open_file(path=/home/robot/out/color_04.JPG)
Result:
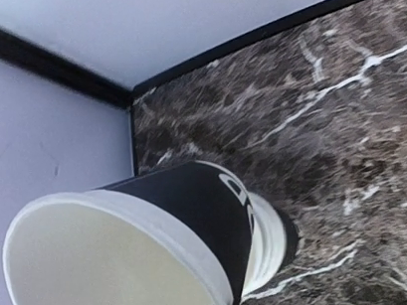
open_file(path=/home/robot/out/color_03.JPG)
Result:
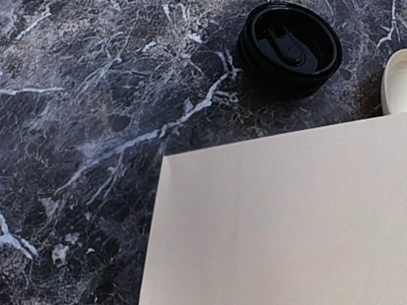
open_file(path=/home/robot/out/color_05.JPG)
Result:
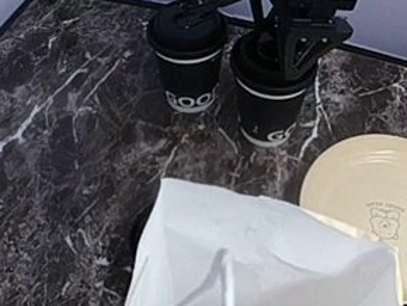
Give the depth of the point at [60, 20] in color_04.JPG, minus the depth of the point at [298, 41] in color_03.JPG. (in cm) 9.5
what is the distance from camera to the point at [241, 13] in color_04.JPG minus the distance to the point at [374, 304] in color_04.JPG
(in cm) 12.6
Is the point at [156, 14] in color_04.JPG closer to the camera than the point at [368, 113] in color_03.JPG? no
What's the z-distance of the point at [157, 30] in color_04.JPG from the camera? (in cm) 44.1
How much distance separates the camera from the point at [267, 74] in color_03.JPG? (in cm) 27.1
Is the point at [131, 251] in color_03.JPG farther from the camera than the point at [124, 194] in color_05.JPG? no
